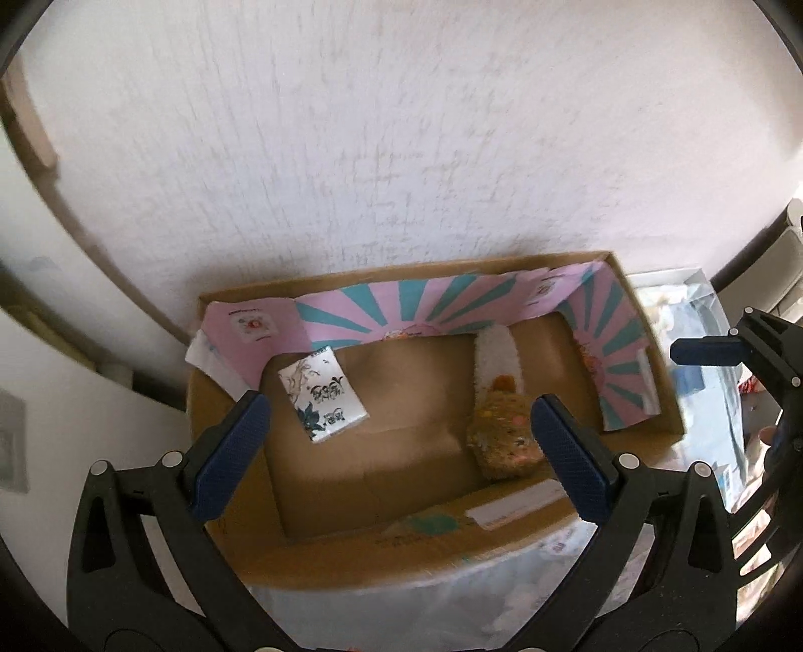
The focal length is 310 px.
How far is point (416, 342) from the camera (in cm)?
27.9
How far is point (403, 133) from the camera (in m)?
0.138
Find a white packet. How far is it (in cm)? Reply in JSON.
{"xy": [324, 396], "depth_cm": 23.7}
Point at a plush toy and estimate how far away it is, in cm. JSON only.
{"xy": [502, 432], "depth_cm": 20.9}
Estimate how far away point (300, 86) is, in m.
0.101
